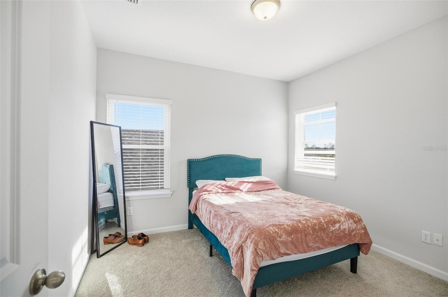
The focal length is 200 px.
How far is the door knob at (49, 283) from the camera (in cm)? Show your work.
Edges: (28, 286), (65, 274)
Physical span ~ 11.8 cm
Span in the image = sqrt((65 - 28)**2 + (286 - 274)**2) = 39 px
Distance from the camera = focal length * physical span / span in the image = 200 * 11.8 / 39 = 60.5 cm
